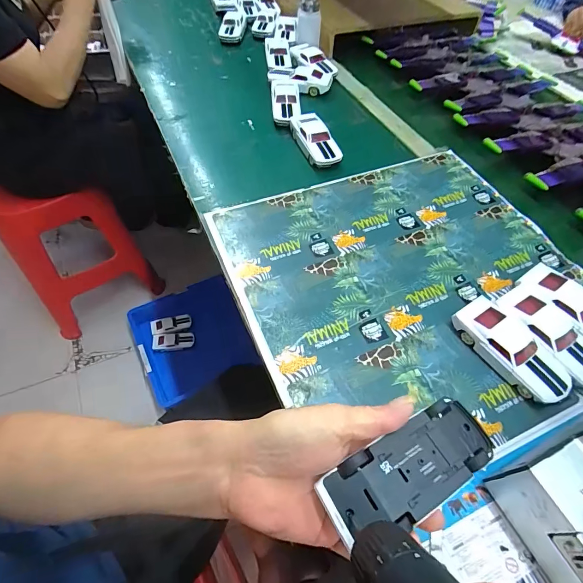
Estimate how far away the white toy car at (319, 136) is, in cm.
61.9
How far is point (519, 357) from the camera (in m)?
0.39
